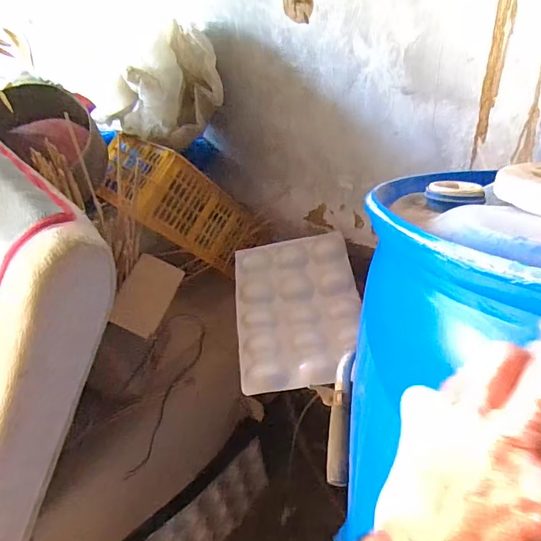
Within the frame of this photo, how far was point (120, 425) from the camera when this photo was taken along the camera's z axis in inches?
38.57

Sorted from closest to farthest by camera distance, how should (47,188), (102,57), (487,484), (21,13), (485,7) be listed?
1. (487,484)
2. (47,188)
3. (485,7)
4. (21,13)
5. (102,57)

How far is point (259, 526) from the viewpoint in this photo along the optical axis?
151.1 centimetres

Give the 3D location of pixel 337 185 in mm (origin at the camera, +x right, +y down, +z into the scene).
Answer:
(168, -214, 1105)

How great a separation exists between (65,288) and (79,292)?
2.2 centimetres

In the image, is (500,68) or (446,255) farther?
(500,68)

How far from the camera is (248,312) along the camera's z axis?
98.5 centimetres

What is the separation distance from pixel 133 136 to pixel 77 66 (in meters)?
1.16

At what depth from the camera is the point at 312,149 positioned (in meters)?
1.10

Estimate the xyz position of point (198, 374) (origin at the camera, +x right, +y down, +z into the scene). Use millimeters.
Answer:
(-176, 256, 1079)

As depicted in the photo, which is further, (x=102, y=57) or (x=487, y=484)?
(x=102, y=57)

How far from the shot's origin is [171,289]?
0.97 meters

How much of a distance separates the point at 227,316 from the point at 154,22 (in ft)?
4.99

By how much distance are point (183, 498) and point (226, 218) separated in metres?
0.83

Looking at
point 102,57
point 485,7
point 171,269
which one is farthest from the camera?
point 102,57

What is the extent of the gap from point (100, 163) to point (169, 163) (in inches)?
9.73

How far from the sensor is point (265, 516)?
1.53 m

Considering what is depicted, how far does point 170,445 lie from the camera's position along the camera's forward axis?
1.00 metres

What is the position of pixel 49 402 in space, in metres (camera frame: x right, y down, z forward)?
(-0.291, 0.174, 0.579)

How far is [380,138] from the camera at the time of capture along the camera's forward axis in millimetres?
944

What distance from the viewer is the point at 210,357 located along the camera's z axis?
1117 millimetres

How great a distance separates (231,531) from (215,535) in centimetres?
6.2

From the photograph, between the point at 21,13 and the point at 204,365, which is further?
the point at 21,13
